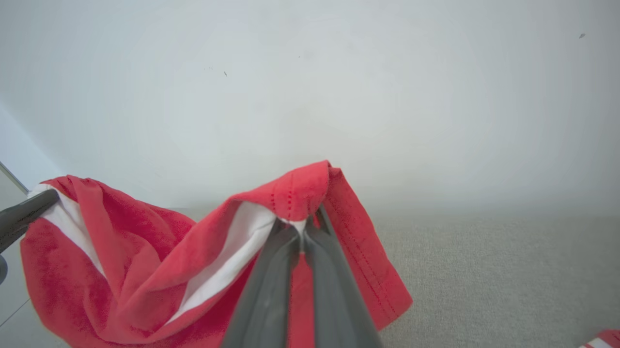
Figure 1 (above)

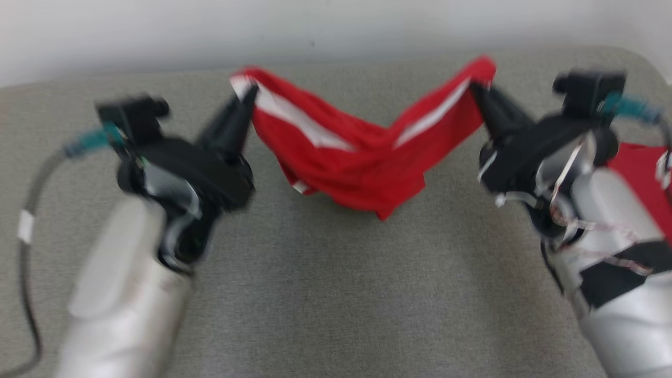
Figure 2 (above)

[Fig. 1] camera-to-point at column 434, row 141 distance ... 441 mm
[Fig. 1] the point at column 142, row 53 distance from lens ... 501 mm
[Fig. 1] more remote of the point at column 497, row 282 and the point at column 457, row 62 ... The point at column 457, row 62
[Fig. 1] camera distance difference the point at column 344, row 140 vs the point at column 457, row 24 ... 156 mm
